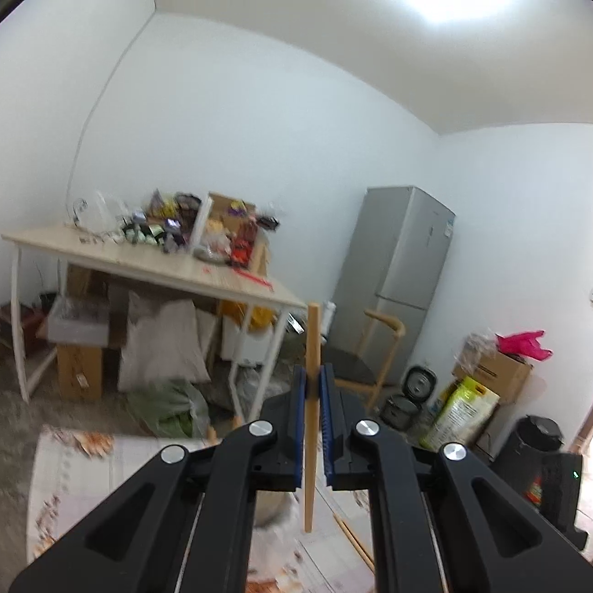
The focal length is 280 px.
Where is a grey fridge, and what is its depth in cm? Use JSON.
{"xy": [402, 235], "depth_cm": 193.0}
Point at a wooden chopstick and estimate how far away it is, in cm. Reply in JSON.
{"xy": [354, 540], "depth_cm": 36.6}
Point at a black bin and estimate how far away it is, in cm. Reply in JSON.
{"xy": [521, 474], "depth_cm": 104.9}
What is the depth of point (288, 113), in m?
1.939
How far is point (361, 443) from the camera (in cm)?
7.4
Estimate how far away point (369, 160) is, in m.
2.322
